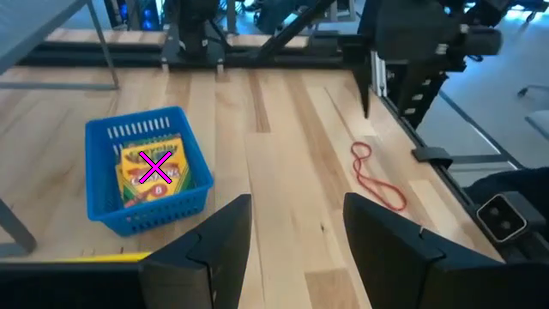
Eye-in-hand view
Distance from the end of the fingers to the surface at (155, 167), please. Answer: 25.7 centimetres
